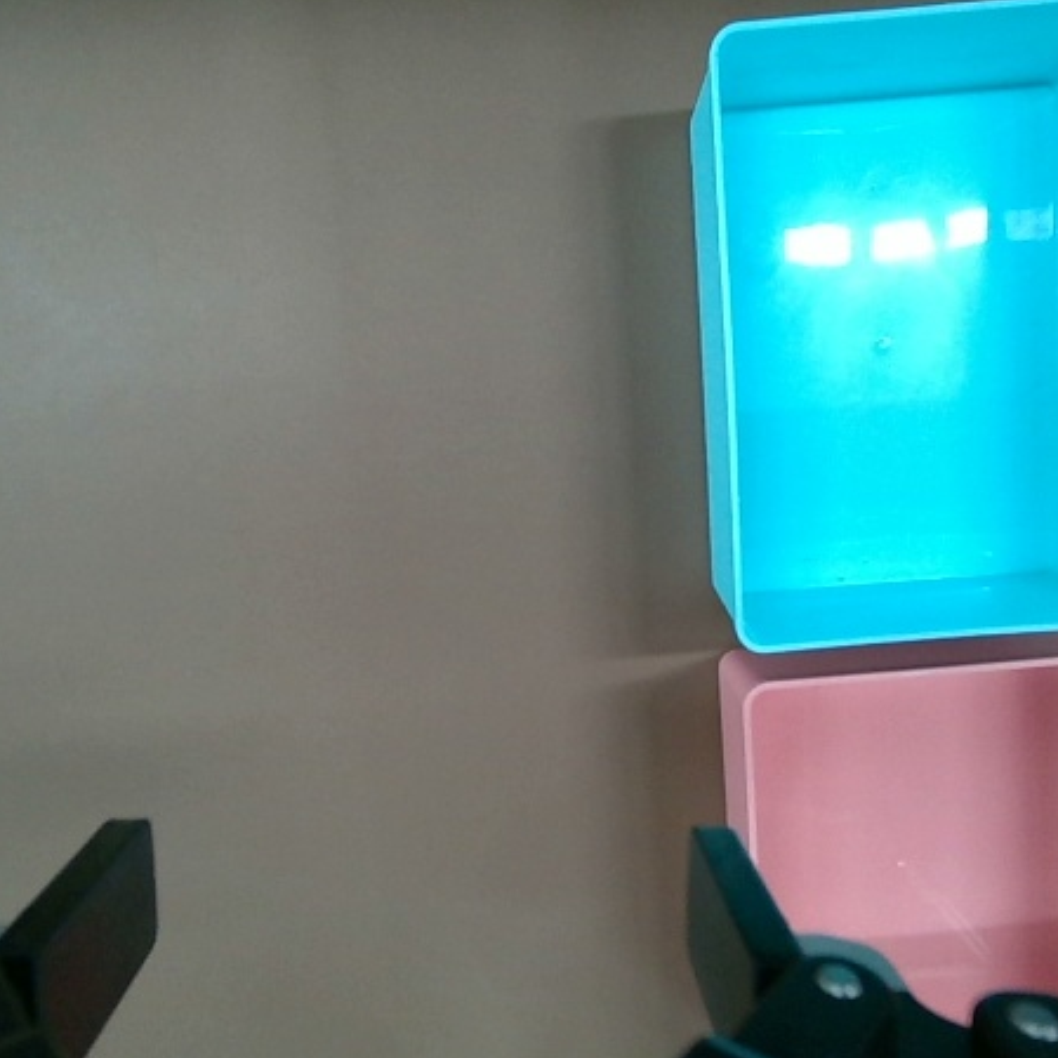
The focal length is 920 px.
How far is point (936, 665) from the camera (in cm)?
49.1
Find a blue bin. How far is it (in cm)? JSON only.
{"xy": [946, 194], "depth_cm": 55.4}
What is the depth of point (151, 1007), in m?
0.622
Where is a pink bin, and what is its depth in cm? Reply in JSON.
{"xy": [967, 818], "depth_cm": 59.6}
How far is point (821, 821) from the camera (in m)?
0.597
